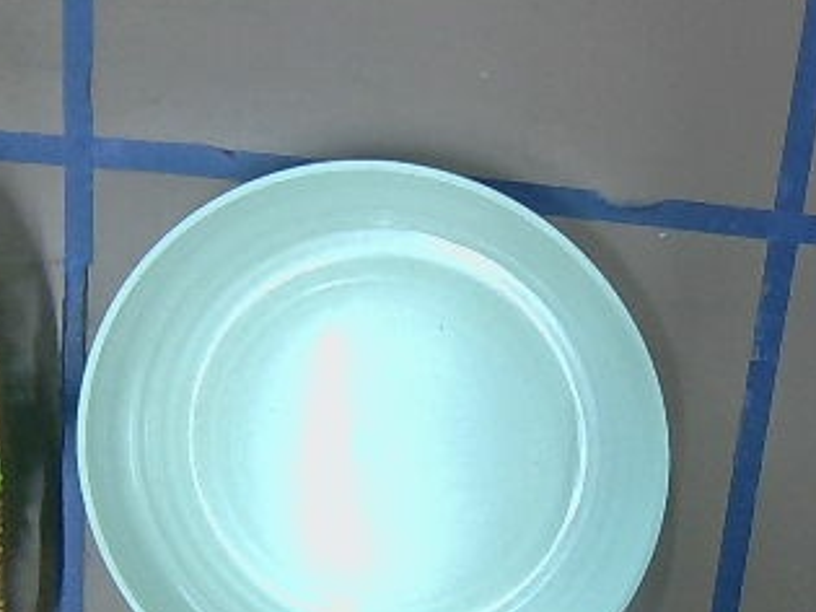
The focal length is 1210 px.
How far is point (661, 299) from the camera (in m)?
0.41
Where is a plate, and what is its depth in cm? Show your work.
Pixel: (374, 455)
Endpoints: (79, 448), (667, 448)
Size in pixels = 667 − 79 = 588 px
Real size ≈ 19.6 cm
Distance = focal length × real size / size in pixels = 1210 × 19.6 / 588 = 40.3 cm
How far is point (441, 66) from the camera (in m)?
0.40
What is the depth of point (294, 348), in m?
0.41
